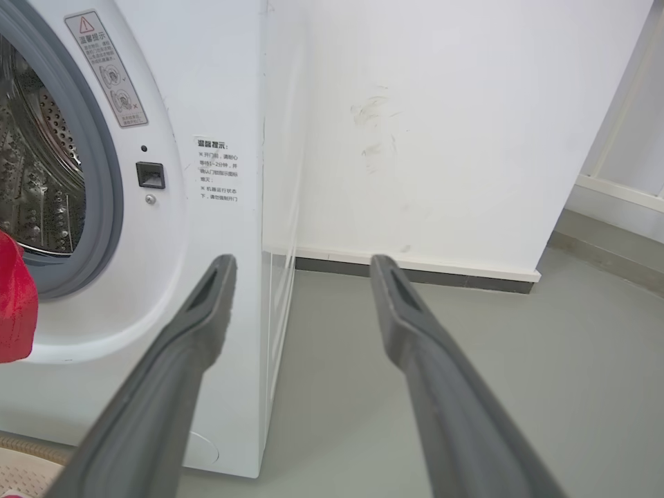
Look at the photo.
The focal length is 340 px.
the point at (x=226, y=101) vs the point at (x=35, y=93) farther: point at (x=35, y=93)
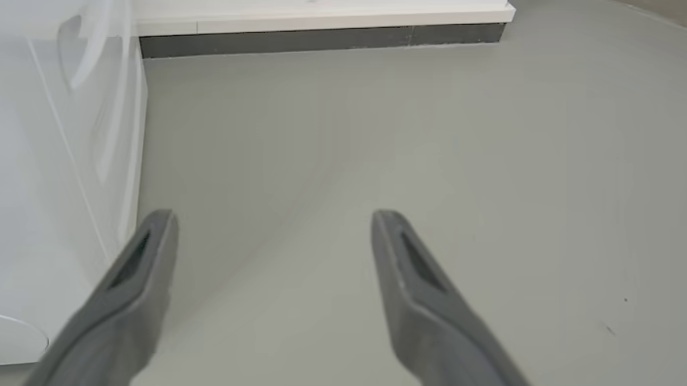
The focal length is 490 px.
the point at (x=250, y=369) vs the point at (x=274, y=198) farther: point at (x=274, y=198)
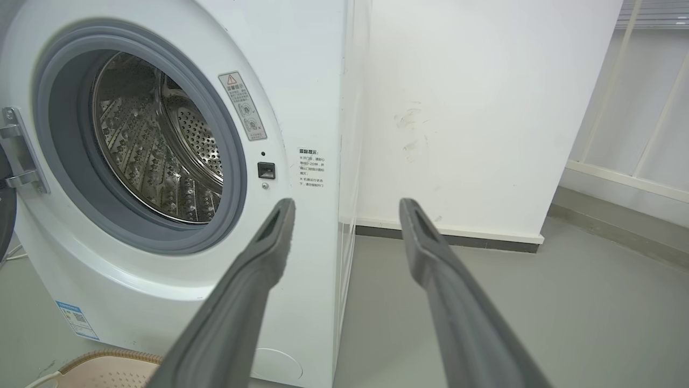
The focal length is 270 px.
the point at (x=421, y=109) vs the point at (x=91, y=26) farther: point at (x=421, y=109)
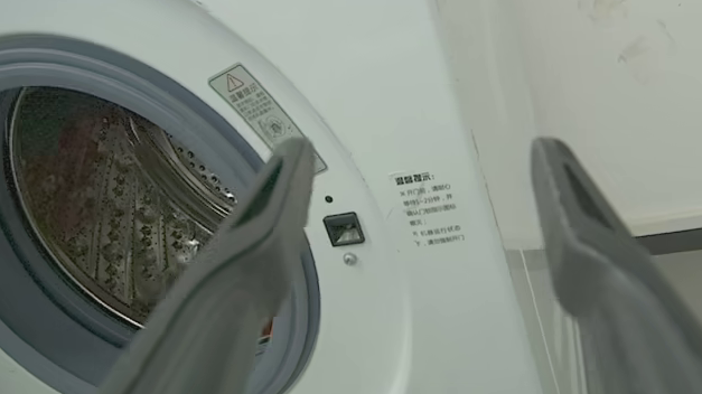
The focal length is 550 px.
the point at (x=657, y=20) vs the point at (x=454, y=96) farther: point at (x=657, y=20)
